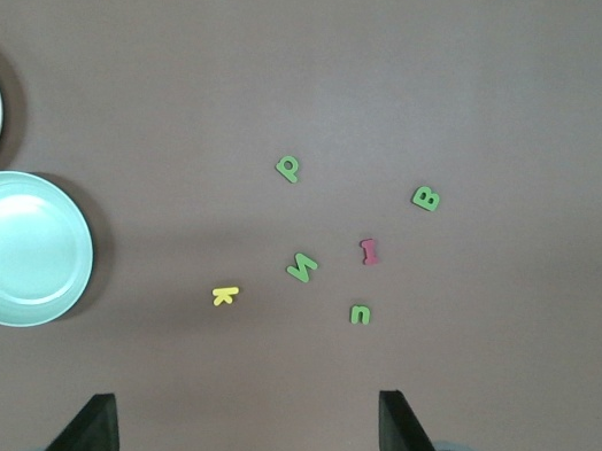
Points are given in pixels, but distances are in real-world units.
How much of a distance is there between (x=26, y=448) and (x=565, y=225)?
793mm

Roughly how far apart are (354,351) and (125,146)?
0.401 m

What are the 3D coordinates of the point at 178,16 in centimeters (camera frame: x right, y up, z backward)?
(-15.0, 25.5, -53.9)

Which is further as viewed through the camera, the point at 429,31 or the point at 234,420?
the point at 234,420

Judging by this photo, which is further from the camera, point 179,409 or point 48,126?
point 179,409

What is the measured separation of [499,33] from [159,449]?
705mm

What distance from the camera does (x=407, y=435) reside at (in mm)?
118

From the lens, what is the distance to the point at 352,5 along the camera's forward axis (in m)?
0.547

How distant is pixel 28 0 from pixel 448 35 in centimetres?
51.6

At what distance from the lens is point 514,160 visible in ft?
1.894

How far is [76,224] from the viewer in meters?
0.552

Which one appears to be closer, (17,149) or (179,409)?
(17,149)

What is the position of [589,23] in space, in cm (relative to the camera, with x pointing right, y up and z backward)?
(35.1, 24.6, -56.2)

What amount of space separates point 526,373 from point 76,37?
2.400ft

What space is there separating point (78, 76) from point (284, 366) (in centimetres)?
45.8

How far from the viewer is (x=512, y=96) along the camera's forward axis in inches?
22.37

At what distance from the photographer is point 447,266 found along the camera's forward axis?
589mm

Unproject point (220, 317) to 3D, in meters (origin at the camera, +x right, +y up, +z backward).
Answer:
(-0.108, -0.122, -0.584)

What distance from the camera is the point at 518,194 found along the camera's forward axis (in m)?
0.582

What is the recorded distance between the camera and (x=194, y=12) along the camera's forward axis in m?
0.540

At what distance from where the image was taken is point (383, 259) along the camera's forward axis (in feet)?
1.917
